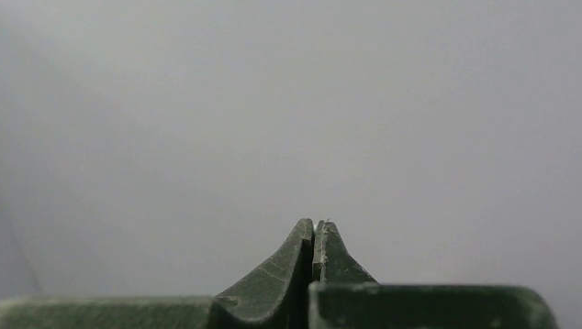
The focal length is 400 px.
Q: Need depth of pixel (x=483, y=16) from the camera. I need it in meters.
A: About 0.51 m.
Q: Need depth of pixel (x=439, y=188) from the camera. I need it in meters.
A: About 0.61 m.
Q: Need depth of pixel (x=280, y=162) from the camera. I need it in meters.
A: About 0.68 m.
Q: Need depth of pixel (x=165, y=82) from the camera. I need it in meters.
A: About 0.68 m.
Q: Need depth of pixel (x=1, y=74) from the camera. I need it in meters.
A: About 0.76 m.
Q: Need depth of pixel (x=444, y=73) from the camera. I need it in meters.
A: About 0.55 m.
